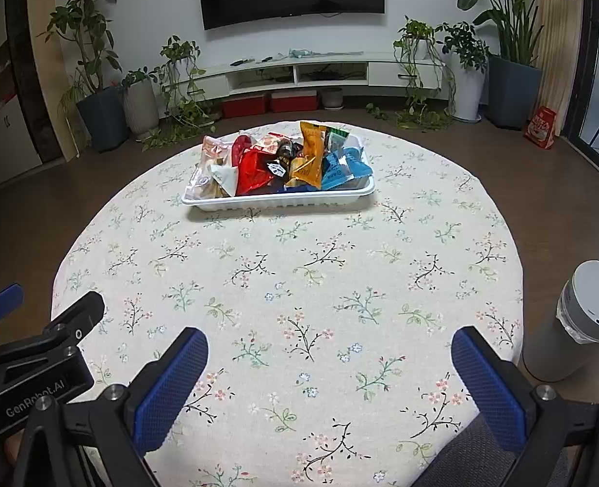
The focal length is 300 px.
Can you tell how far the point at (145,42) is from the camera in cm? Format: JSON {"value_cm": 172.4}
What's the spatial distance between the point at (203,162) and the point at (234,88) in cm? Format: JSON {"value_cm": 179.8}
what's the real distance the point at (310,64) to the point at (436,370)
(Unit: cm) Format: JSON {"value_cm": 219.5}
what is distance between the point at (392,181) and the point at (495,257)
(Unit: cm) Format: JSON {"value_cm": 19.6}
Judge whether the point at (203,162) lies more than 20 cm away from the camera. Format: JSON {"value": true}
